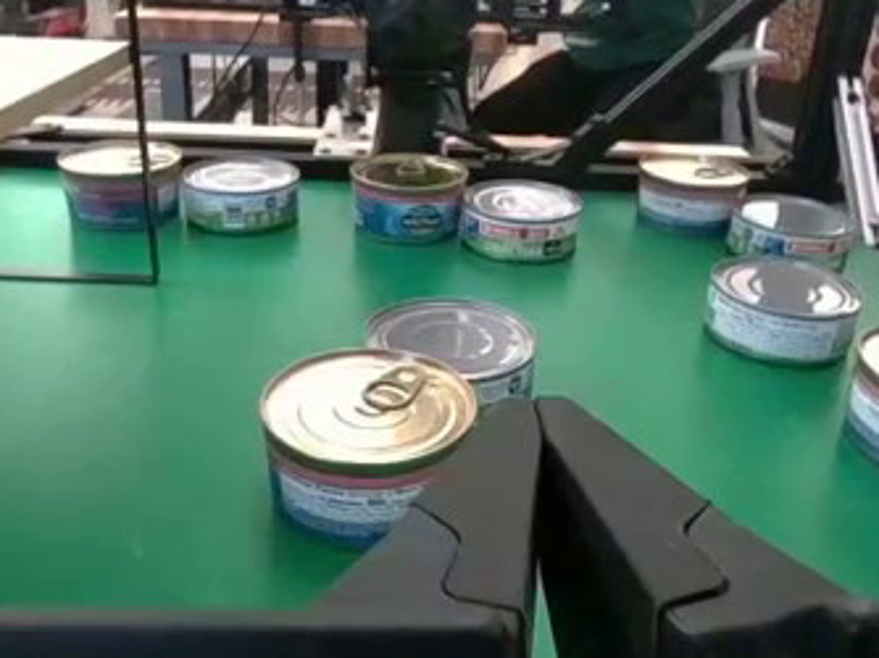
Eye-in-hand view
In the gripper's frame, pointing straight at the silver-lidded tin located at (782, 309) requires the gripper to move down.
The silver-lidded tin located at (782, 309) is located 38.1 centimeters from the end effector's fingertips.
